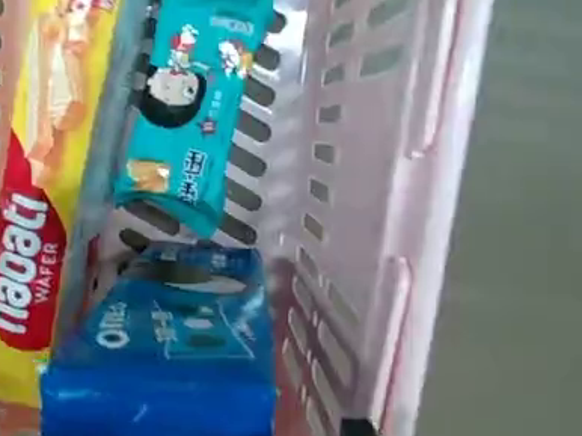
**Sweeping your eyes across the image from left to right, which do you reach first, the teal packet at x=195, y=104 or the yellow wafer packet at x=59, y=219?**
the yellow wafer packet

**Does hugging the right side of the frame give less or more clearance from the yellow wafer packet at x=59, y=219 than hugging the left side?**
more

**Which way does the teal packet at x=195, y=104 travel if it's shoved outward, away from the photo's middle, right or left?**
left

